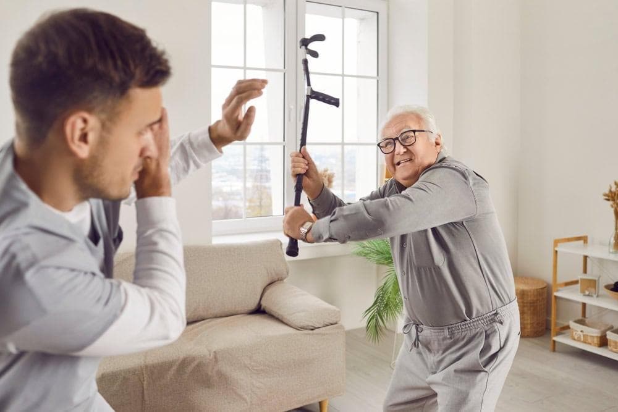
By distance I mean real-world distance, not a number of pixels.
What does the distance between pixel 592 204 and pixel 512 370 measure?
139 centimetres

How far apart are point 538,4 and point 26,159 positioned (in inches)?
175

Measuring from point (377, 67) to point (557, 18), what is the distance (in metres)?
1.37

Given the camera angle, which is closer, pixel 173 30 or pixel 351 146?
pixel 173 30

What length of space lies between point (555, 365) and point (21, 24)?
12.1 feet

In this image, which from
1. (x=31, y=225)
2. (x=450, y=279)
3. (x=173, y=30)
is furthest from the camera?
(x=173, y=30)

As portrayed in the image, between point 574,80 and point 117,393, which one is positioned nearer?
point 117,393

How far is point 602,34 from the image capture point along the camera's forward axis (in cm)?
395

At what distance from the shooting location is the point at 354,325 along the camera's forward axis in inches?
167

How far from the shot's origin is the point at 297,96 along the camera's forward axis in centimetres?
411

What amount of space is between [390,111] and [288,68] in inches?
84.0

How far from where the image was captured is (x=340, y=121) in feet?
14.3

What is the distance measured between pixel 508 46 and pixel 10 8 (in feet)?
11.4

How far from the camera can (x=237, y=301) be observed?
314cm

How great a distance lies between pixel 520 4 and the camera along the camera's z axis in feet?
14.8

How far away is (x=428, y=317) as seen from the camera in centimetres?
188

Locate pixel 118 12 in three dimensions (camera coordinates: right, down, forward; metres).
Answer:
(-1.07, -1.09, 3.19)

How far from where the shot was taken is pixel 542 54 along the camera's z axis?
436cm

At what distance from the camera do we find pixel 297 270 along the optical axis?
392 centimetres

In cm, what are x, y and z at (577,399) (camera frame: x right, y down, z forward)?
(146, 106, 308)

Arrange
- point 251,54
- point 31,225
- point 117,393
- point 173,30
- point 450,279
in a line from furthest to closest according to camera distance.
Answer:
point 251,54 → point 173,30 → point 117,393 → point 450,279 → point 31,225

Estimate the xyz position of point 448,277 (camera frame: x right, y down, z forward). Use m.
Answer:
(0.45, 0.23, 1.83)
